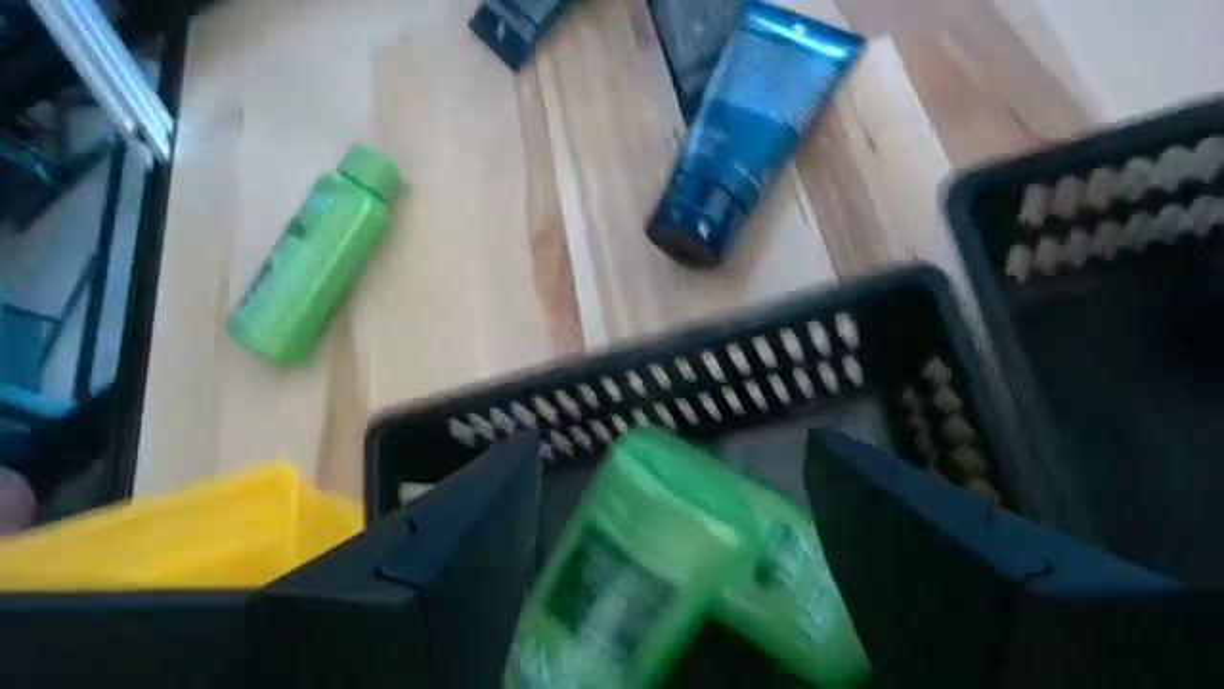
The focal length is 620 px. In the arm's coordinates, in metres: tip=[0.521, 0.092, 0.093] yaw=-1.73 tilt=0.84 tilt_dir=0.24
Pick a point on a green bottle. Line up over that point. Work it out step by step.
Green bottle: pixel (299, 288)
Spot straight below the gripper: (745, 493)
Error right in the image: about -0.175 m
Error up in the image: about 0.091 m
Image right, in the arm's axes = (cos(yaw), sin(yaw)) = (cos(-1.73), sin(-1.73)) = (-0.159, -0.987)
Image up, in the arm's axes = (-sin(yaw), cos(yaw)) = (0.987, -0.159)
Move = error right * image right + error up * image up = -0.175 * (-0.159, -0.987) + 0.091 * (0.987, -0.159) = (0.118, 0.158) m
Goal = tip + move = (0.521, 0.092) + (0.118, 0.158) = (0.639, 0.250) m
Distance to move = sqrt(0.118^2 + 0.158^2) = 0.197 m
Already lined up (within 0.02 m)? 0.197 >= 0.02, so no
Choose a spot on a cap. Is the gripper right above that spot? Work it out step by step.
Cap: pixel (368, 165)
Spot straight below the gripper: (745, 493)
Error right in the image: about -0.149 m
Error up in the image: about 0.144 m
Image right, in the arm's axes = (cos(yaw), sin(yaw)) = (cos(-1.73), sin(-1.73)) = (-0.159, -0.987)
Image up, in the arm's axes = (-sin(yaw), cos(yaw)) = (0.987, -0.159)
Move = error right * image right + error up * image up = -0.149 * (-0.159, -0.987) + 0.144 * (0.987, -0.159) = (0.166, 0.124) m
Goal = tip + move = (0.521, 0.092) + (0.166, 0.124) = (0.687, 0.216) m
Distance to move = sqrt(0.166^2 + 0.124^2) = 0.207 m
Lined up (within 0.02 m)? 0.207 >= 0.02, so no
